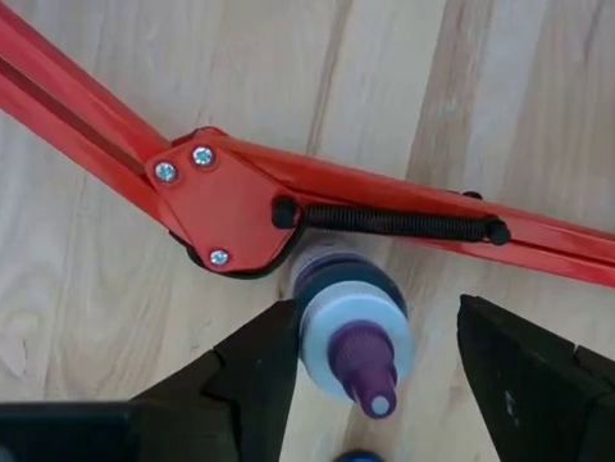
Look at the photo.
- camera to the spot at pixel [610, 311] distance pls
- It's roughly 202 mm from the lens.
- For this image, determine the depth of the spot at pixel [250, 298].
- About 195 mm.
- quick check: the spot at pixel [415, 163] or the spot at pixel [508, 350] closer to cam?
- Should be the spot at pixel [508, 350].
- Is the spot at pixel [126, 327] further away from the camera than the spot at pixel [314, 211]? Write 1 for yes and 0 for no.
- 1
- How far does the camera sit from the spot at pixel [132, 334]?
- 195 mm.
